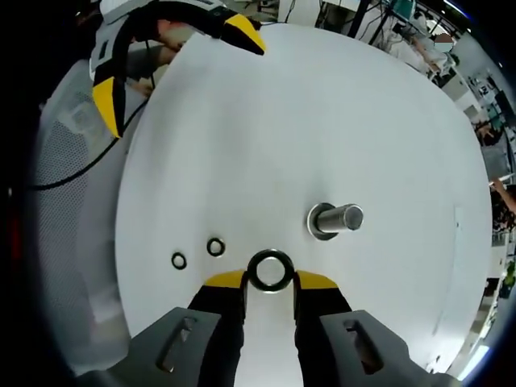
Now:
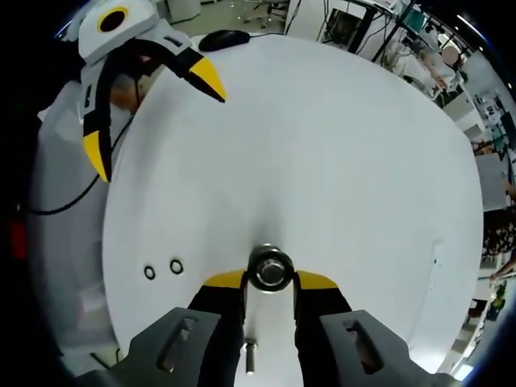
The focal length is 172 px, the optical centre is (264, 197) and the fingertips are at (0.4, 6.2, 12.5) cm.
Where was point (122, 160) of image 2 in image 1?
[138, 138]
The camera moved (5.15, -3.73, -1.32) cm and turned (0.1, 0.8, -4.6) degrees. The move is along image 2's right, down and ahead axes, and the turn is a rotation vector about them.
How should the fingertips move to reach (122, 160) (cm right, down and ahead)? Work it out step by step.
In image 1: (138, 138)
Lens distortion: too large to triangulate
Depth by eye ≈ 19.0 cm
Right of the camera ≈ -21.5 cm
Down from the camera ≈ -5.7 cm
From the fingertips = (right, down, depth) − fingertips = (-21.5, -5.7, 19.0) − (0.4, 6.2, 12.5) = (-21.9, -11.9, 6.5) cm
Between the fingers? no
